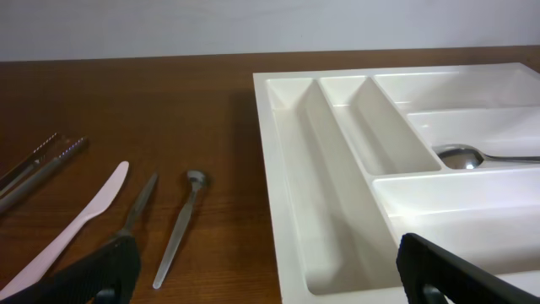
Side offset from my fingertips to the spoon at [461, 156]? Tell me briefly.
Looks like 0.23 m right.

What is the remaining forward travel for the fingers to reach the spoon at [461, 156]? Tell me briefly.
Looks like 0.22 m.

